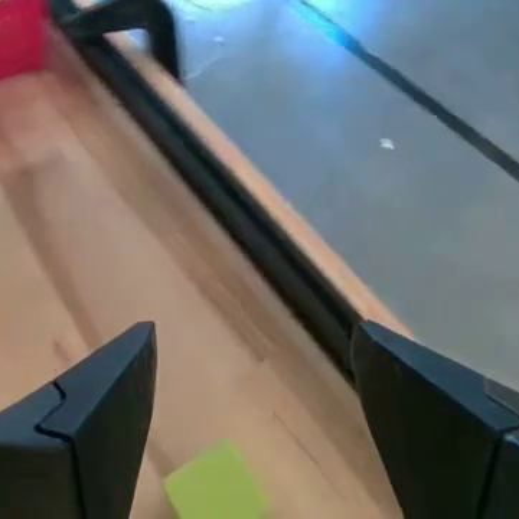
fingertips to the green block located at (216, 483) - 0.090 m
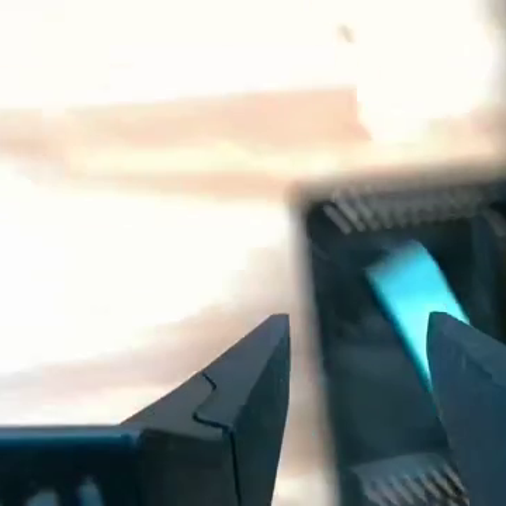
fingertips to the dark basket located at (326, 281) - 0.126 m
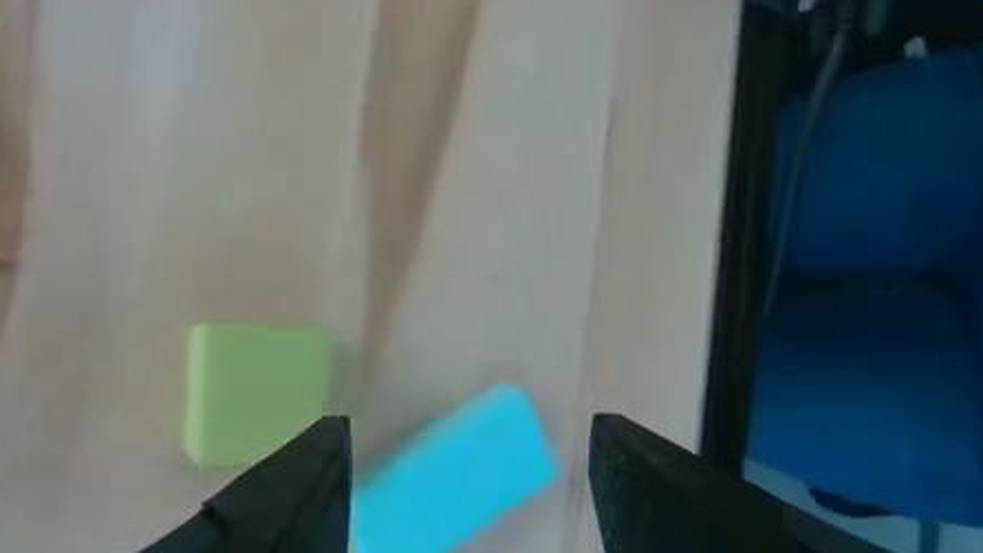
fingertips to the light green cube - 0.093 m
